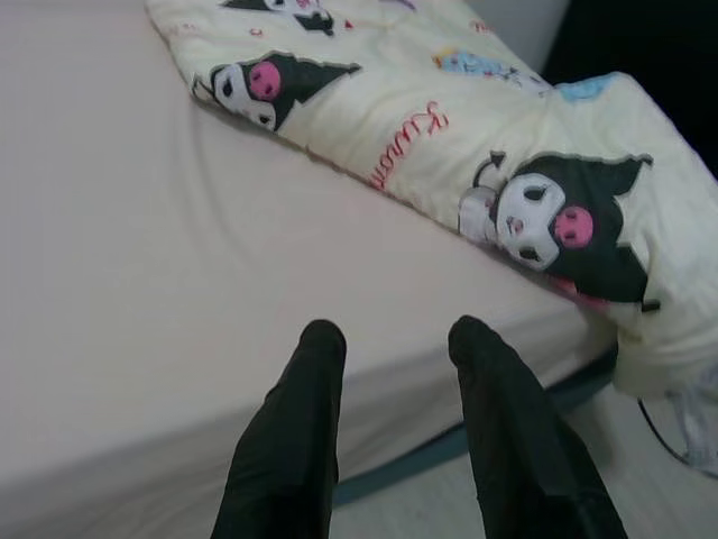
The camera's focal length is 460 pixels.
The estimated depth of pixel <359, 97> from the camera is 0.550 metres.
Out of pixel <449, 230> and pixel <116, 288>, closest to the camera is pixel <116, 288>.
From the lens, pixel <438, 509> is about 0.793 metres away.
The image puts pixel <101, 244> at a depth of 0.480 metres.
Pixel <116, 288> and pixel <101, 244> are 0.066 metres apart.
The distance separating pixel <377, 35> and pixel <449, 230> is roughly 0.457 metres.
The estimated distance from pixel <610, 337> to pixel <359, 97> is 0.414 metres.
